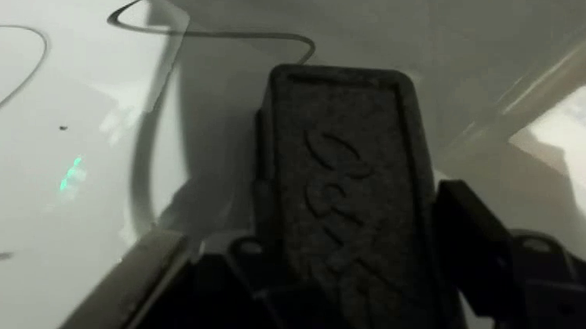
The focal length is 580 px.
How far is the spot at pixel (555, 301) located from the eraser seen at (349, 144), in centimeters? 8.4 centimeters
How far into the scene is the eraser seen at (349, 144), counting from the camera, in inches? 6.9 inches
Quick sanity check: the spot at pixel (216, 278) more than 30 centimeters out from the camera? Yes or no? no
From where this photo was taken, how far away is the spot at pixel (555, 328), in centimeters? 9.5 centimeters
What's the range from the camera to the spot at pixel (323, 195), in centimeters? 16.4 centimeters
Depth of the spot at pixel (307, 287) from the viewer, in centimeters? 10.3 centimeters
